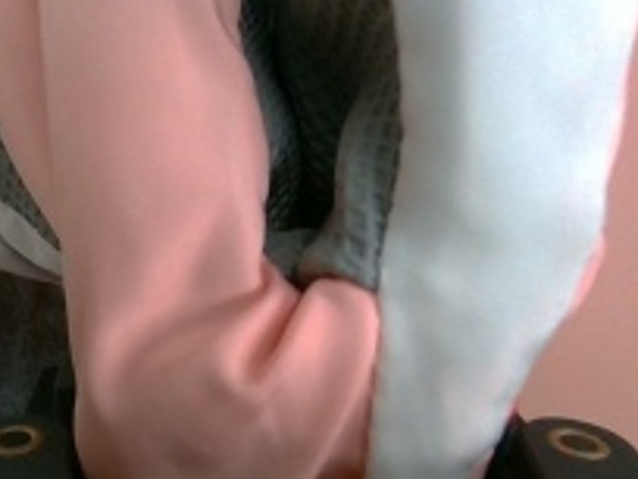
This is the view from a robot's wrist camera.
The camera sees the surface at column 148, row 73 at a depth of 6.0 centimeters.
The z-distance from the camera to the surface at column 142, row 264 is 6.2 centimeters.
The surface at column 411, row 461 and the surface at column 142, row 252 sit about 3.4 centimeters from each other.
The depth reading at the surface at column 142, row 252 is 6.2 centimeters.
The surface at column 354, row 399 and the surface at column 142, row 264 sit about 2.4 centimeters from each other.
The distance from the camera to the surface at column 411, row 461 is 7.0 centimeters.
